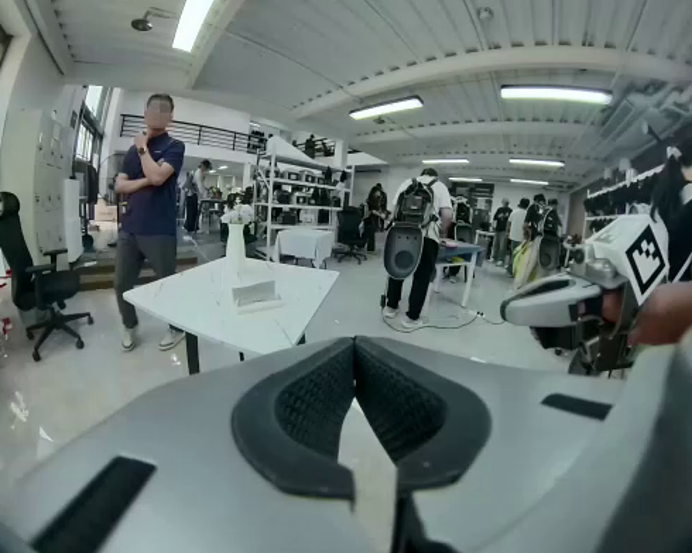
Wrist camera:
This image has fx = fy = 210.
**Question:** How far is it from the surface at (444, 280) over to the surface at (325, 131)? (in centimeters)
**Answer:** 401.7 centimeters

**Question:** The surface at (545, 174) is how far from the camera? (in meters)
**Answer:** 3.795 meters

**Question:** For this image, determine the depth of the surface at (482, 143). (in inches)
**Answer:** 150.9 inches

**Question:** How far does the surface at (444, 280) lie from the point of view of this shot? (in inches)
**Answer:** 137.6 inches

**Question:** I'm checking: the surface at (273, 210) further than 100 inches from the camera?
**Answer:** Yes

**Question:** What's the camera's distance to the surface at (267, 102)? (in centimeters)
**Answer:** 292.0 centimeters

